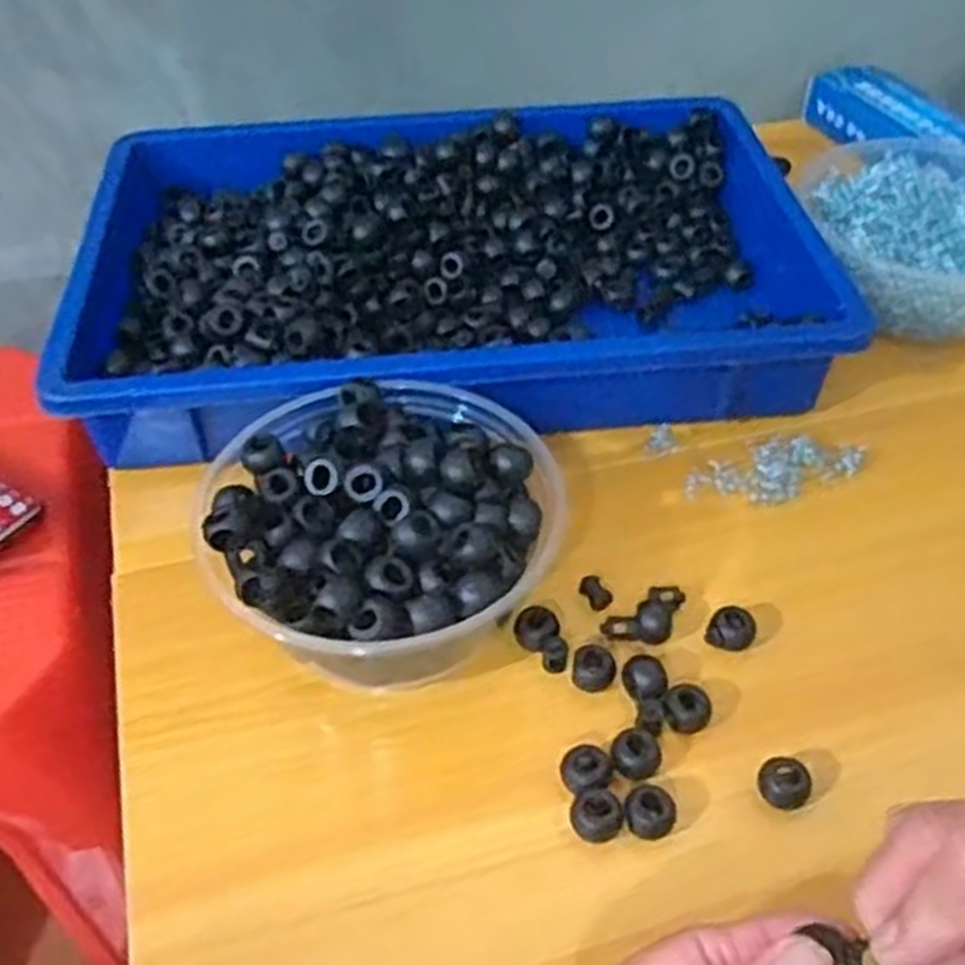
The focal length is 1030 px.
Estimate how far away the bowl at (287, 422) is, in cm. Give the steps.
Opposite edges: (190, 533), (566, 533)
True size ≈ 14.6 cm
Size in pixels = 566 − 190 = 376 px
Depth = focal length × true size / size in pixels = 1030 × 14.6 / 376 = 40.0 cm
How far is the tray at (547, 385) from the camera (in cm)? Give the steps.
Opposite edges: (36, 369), (864, 301)
True size ≈ 43.8 cm
Size in pixels = √((864 − 36)² + (369 − 301)²) = 831 px
Depth = focal length × true size / size in pixels = 1030 × 43.8 / 831 = 54.3 cm
